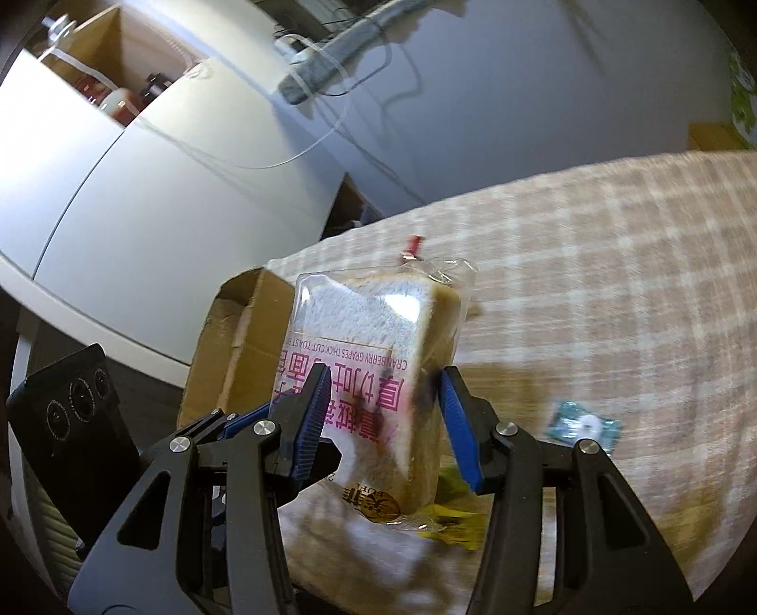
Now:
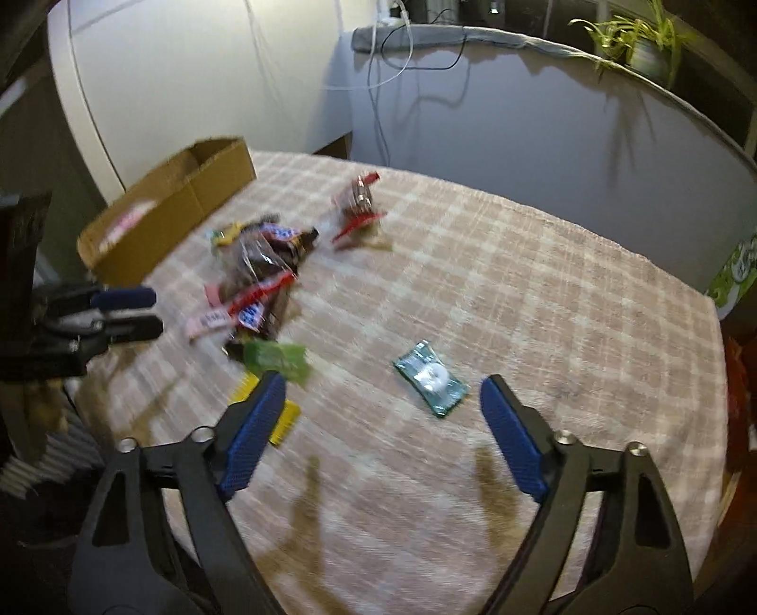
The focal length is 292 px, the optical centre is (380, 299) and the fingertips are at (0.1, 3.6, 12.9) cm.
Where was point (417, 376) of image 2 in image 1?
[571, 435]
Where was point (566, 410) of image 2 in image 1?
[705, 388]
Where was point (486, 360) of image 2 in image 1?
[624, 383]
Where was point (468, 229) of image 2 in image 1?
[538, 239]
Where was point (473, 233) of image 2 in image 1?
[546, 242]
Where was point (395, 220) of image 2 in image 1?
[465, 272]
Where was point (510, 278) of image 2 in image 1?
[606, 275]
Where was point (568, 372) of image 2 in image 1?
[697, 350]
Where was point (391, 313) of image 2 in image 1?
[519, 384]
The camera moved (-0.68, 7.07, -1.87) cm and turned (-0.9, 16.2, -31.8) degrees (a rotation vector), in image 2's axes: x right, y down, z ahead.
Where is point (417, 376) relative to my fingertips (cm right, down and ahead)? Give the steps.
Same point in image 1: (571, 435)
Lens distortion: too large to triangulate
Depth ≈ 17.1 cm
Right of the camera = (x − centre x) × depth ÷ focal length = (417 − 380) × 17.1 ÷ 292 = 2.2 cm
Down from the camera = (y − centre y) × depth ÷ focal length = (376 − 299) × 17.1 ÷ 292 = 4.5 cm
Offset = (right, down, depth) − fingertips = (2.2, 4.5, 17.1) − (0.1, 3.6, 12.9) = (2.1, 0.9, 4.2) cm
Is that point where the fingertips would close? no
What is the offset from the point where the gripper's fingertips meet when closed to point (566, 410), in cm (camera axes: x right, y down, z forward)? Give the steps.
Same point in image 1: (705, 388)
Lens distortion: too large to triangulate
Depth ≈ 14.6 cm
Right of the camera ≈ 11.6 cm
Down from the camera ≈ 7.0 cm
Offset = (right, down, depth) − fingertips = (11.6, 7.0, 14.6) − (0.1, 3.6, 12.9) = (11.5, 3.4, 1.7) cm
Is that point where the fingertips would close? no
